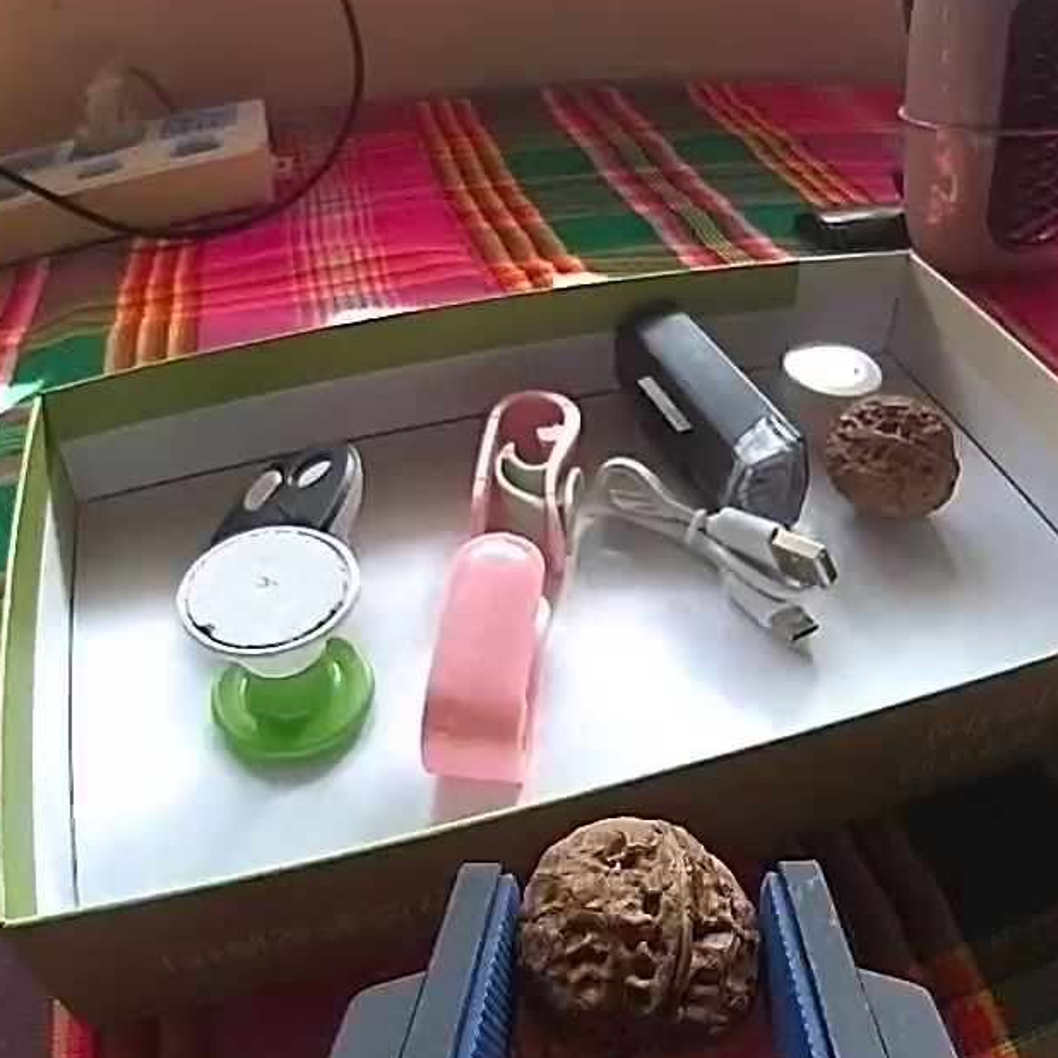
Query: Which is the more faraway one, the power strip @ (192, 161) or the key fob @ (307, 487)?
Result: The power strip
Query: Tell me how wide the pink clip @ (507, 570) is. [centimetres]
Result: 2.0 cm
